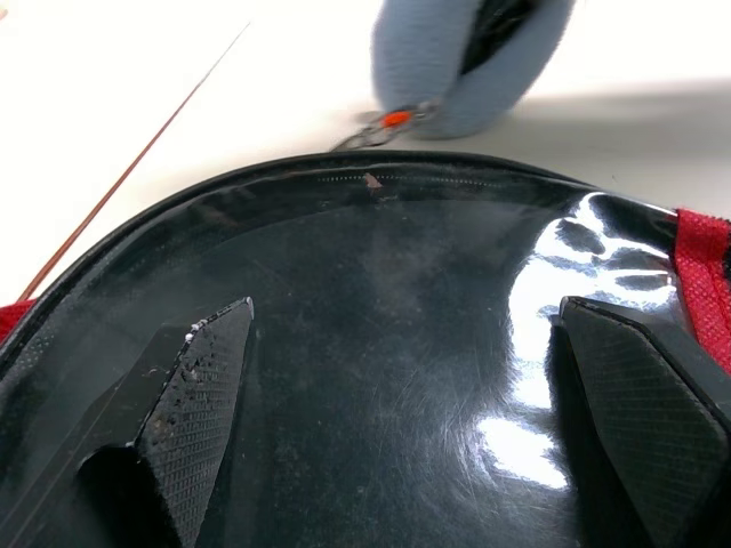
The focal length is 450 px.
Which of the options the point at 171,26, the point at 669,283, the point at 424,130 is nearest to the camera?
the point at 669,283

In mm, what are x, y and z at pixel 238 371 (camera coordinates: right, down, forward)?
(-26, 20, 93)

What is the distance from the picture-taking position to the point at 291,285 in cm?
12.0

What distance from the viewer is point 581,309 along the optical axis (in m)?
0.094

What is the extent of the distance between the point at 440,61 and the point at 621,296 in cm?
9.9

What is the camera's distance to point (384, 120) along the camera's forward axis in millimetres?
179

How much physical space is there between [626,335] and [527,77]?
0.416 ft

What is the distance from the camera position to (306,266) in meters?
0.125

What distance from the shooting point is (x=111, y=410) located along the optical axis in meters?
0.061

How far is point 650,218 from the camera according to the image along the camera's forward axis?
0.390ft

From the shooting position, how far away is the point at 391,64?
163mm

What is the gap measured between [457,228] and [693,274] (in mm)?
59

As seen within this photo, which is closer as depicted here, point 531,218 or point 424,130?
point 531,218

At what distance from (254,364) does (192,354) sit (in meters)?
0.033

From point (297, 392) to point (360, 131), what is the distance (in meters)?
0.118

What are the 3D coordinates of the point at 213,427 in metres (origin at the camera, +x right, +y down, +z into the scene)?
(-0.027, 0.026, 0.078)

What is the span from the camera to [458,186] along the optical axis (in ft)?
0.458

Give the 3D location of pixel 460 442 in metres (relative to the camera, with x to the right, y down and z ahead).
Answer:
(0.019, 0.033, 0.089)

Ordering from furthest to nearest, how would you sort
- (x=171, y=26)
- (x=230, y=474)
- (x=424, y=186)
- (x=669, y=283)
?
1. (x=171, y=26)
2. (x=424, y=186)
3. (x=669, y=283)
4. (x=230, y=474)

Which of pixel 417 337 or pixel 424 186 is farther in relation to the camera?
pixel 424 186

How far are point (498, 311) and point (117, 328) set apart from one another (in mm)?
94

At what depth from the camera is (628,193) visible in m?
0.153

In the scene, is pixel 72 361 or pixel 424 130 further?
pixel 424 130
